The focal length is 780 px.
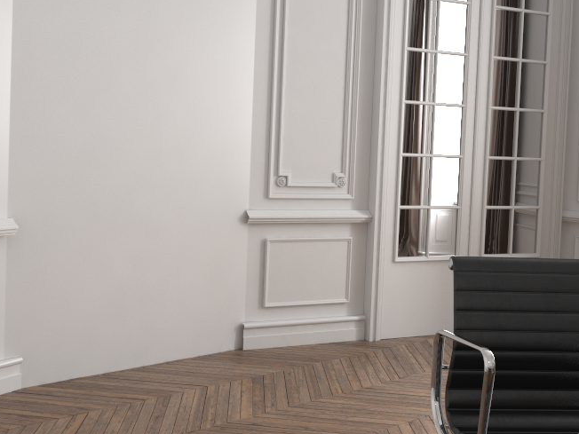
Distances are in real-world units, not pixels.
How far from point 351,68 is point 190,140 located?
1189 mm

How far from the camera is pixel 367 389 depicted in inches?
158

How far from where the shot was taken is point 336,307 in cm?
493

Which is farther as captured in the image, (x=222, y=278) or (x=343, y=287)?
(x=343, y=287)

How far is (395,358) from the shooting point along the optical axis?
4620 mm

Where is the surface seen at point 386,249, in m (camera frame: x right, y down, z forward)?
(0.61, 0.20, 5.01)

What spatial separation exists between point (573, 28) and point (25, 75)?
3.89 metres

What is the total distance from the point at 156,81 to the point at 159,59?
4.5 inches

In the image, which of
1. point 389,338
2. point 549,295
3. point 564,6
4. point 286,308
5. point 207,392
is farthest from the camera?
point 564,6

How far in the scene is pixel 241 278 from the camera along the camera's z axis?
460cm

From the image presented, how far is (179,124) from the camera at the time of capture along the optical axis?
4191 mm

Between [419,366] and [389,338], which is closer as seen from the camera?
[419,366]

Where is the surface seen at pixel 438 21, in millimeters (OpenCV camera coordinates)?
(947, -1247, 5011)

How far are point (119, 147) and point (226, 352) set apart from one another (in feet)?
4.50

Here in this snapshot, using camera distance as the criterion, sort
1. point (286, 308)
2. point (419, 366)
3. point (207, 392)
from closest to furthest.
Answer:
point (207, 392) → point (419, 366) → point (286, 308)

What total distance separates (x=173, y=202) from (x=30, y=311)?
3.12 ft

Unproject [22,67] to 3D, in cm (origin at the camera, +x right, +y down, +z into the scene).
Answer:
(-124, -69, 355)

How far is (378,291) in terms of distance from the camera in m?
4.97

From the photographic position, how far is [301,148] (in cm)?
471

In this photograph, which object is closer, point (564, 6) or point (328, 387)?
point (328, 387)

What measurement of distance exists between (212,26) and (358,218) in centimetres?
149

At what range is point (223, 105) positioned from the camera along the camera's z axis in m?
4.38

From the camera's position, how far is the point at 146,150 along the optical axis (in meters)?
4.06
